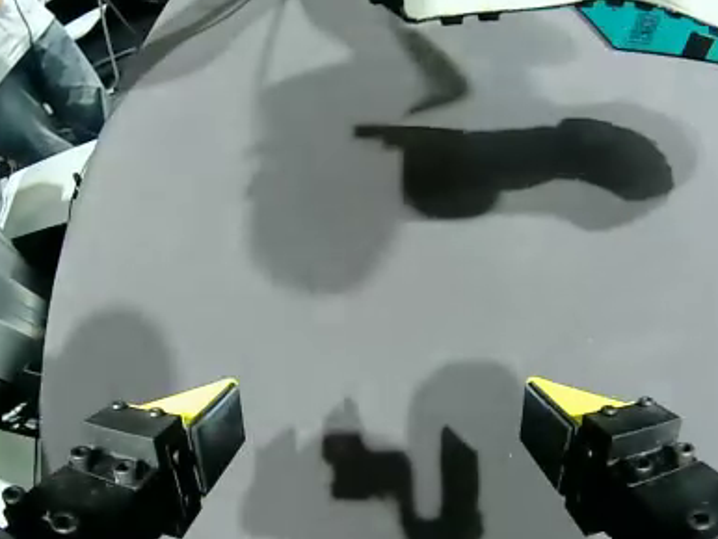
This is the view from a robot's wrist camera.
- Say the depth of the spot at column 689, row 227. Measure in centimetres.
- About 24.6 centimetres.
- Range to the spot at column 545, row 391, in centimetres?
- About 9.6 centimetres.
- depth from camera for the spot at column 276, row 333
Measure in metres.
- About 0.249 metres.
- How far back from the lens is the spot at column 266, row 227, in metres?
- About 0.284 metres.
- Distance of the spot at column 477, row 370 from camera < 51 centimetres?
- Yes.
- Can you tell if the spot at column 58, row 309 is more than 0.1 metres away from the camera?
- Yes.
